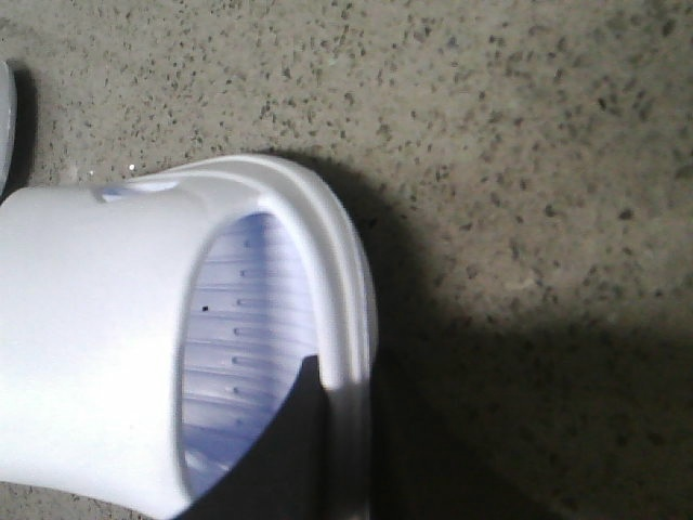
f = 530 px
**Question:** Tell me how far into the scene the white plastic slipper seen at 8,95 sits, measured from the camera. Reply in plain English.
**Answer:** Its depth is about 27 centimeters.

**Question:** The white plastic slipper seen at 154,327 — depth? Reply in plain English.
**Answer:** About 12 centimeters from the camera.

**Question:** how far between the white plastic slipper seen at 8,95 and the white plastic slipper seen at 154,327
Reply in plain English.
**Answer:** ~22 centimeters

